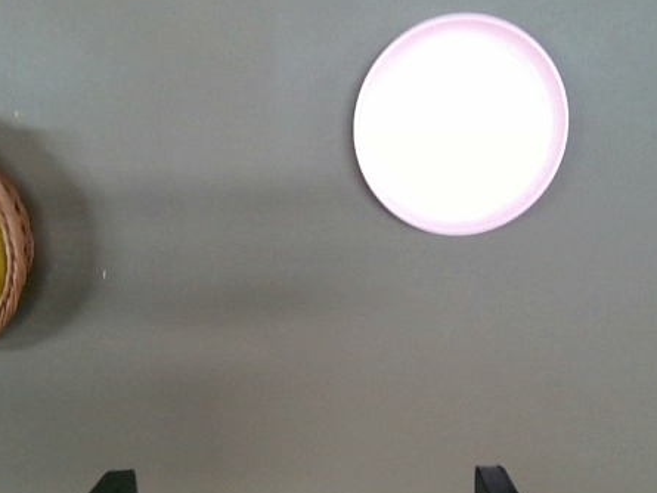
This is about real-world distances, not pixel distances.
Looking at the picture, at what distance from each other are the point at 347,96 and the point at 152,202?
22.4 centimetres

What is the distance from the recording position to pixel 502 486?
129 millimetres

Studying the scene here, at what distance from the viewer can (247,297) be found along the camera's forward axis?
23.76 inches

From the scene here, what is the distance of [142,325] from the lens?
619 millimetres

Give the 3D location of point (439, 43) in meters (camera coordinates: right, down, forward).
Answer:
(0.101, -0.185, 0.524)

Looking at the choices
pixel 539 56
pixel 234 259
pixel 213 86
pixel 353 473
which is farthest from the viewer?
pixel 353 473

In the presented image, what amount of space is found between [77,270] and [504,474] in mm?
567

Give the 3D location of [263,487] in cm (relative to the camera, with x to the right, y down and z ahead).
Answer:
(-7.5, 28.0, 65.2)

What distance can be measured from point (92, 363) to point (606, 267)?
21.93 inches

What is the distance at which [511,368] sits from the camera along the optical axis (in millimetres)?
599

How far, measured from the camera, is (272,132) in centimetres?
56.4

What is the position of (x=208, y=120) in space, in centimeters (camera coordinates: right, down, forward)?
(-11.6, -12.3, 56.6)

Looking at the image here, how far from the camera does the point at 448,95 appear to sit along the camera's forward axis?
1.757ft

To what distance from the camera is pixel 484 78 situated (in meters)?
0.53

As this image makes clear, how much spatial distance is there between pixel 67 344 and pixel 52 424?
4.06 inches

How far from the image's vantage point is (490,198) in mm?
550

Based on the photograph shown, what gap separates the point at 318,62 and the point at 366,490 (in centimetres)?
46.8

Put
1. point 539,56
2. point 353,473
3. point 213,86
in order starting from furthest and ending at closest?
1. point 353,473
2. point 213,86
3. point 539,56

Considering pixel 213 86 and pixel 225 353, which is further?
pixel 225 353

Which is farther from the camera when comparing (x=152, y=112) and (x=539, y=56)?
(x=152, y=112)

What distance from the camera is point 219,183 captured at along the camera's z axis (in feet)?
1.90

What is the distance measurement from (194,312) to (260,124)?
0.686ft
